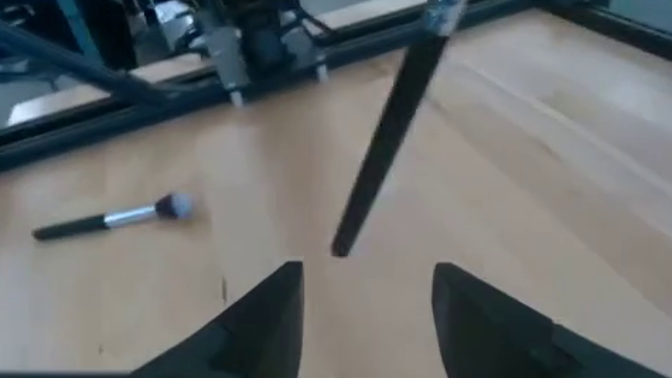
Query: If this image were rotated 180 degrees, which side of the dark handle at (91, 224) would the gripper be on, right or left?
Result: Left.
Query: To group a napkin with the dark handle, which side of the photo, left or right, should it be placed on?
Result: Left.
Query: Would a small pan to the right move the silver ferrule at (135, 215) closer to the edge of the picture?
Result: Yes.
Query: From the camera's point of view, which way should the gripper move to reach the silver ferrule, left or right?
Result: Left.
